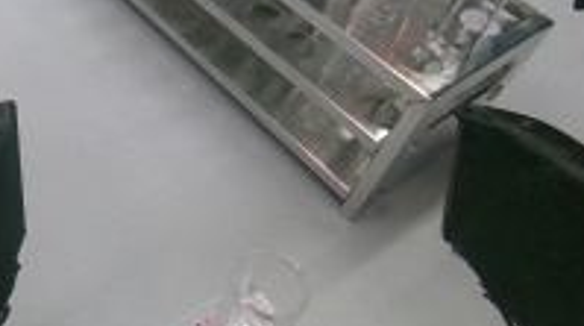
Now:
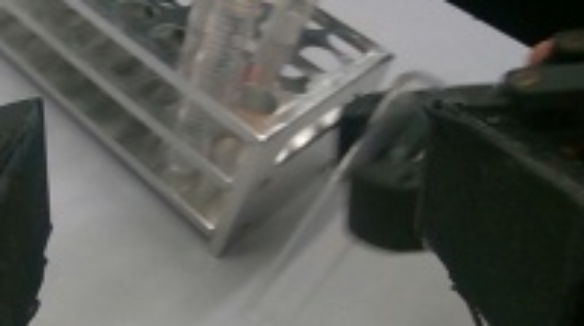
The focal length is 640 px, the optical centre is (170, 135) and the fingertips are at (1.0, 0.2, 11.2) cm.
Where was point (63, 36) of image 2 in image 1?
out of view
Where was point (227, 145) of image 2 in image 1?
[378, 102]
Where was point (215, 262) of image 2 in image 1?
[348, 226]
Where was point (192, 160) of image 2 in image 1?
[333, 116]
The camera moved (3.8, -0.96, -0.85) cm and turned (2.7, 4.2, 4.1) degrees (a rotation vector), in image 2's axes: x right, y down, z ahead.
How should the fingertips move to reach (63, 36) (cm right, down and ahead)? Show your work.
Same point in image 1: out of view, so can't triangulate
Depth ~ 30.8 cm
Right of the camera = (x - centre x) * depth / focal length = (63 - 170) * 30.8 / 640 = -5.1 cm
Down from the camera = (y - centre y) * depth / focal length = (36 - 135) * 30.8 / 640 = -4.8 cm
From the fingertips = (right, down, depth) - fingertips = (-5.1, -4.8, 30.8) - (1.0, 0.2, 11.2) = (-6.1, -5.0, 19.6) cm
Between the fingers? no
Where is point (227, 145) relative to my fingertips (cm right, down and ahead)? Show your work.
Same point in image 1: (378, 102)
Lens distortion: small
Without the rotation = (378, 102) rotated by (-2.7, -4.2, -4.1) degrees = (325, 120)
Disparity in x = 325 - 227 = 98 px
Pixels from centre = 325 - 170 = 155 px
Depth = (focal length * move right - pixels from centre * move ahead) / disparity = (640 * 3.8 - 155 * (-0.85)) / 98 = (2432 - (-131.75)) / 98 = 2563.75 / 98 = 26.2 cm
Right of the camera = (x - centre x) * depth / focal length = (227 - 170) * 26.2 / 640 = 2.3 cm
Down from the camera = (y - centre y) * depth / focal length = (145 - 135) * 26.2 / 640 = 0.4 cm
From the fingertips = (right, down, depth) - fingertips = (2.3, 0.4, 26.2) - (1.0, 0.2, 11.2) = (1.3, 0.2, 15.0) cm
Between the fingers? no
